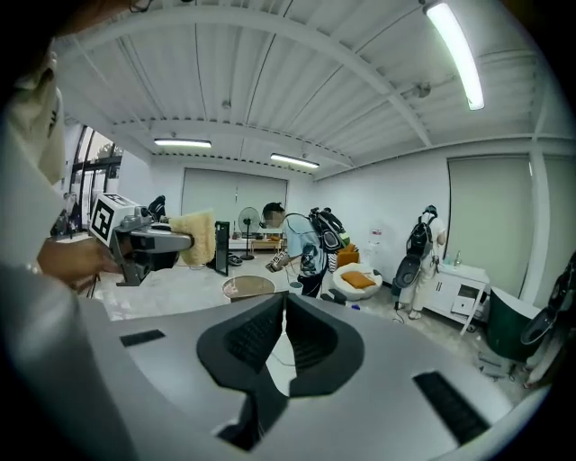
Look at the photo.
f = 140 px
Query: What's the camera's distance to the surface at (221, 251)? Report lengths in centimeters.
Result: Approx. 257.6 cm.
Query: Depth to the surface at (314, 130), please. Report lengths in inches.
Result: Approx. 86.8 in.
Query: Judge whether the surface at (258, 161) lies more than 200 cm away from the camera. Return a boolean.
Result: True
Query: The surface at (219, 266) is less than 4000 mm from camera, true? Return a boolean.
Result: True
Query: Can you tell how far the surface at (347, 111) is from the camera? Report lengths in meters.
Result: Approx. 1.566 m.
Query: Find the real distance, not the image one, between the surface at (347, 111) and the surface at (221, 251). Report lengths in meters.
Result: Approx. 3.324 m.
